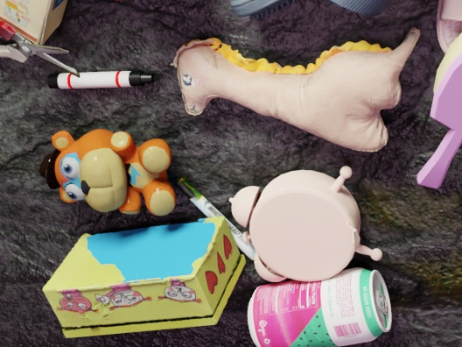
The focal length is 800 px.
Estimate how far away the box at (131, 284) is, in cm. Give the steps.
Endpoints: (43, 292), (244, 265)
Actual size ≈ 25.5 cm
Size in pixels = √((244 - 43)² + (292 - 265)²) = 203 px
Depth = focal length × actual size / size in pixels = 800 × 25.5 / 203 = 100.5 cm
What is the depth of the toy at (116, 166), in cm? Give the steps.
Endpoints: (40, 166), (167, 174)
Actual size ≈ 15.7 cm
Size in pixels = √((167 - 40)² + (174 - 166)²) = 127 px
Depth = focal length × actual size / size in pixels = 800 × 15.7 / 127 = 98.9 cm
